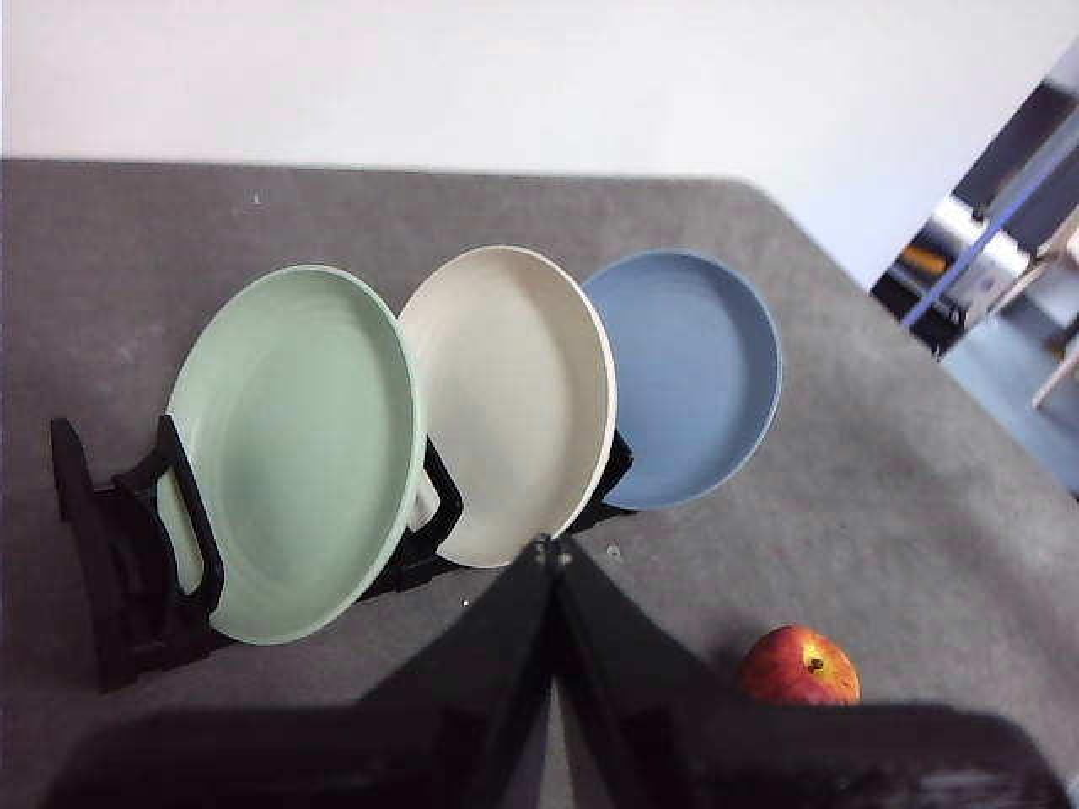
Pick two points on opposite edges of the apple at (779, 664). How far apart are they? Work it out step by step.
True span: about 7.2 cm
Edge pixels: (740, 664), (853, 664)
Span in pixels = 853 - 740 = 113 px
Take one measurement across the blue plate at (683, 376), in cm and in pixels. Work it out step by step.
True span: about 18.2 cm
Edge pixels: (676, 252), (701, 497)
Span in pixels = sqrt((701 - 676)^2 + (497 - 252)^2) = 246 px
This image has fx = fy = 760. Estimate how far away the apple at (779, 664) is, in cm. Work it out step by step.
Depth = focal length * true span / span in pixels = 760 * 7.2 / 113 = 48.4 cm
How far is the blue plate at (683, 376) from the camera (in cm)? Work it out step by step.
Depth = focal length * true span / span in pixels = 760 * 18.2 / 246 = 56.2 cm
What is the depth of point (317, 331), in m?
0.415
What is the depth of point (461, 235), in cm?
77.0
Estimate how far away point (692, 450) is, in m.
0.547
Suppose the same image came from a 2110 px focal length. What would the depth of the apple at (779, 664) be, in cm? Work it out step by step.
Depth = focal length * true span / span in pixels = 2110 * 7.2 / 113 = 134.4 cm
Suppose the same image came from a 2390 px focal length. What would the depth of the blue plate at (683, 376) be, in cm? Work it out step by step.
Depth = focal length * true span / span in pixels = 2390 * 18.2 / 246 = 176.8 cm
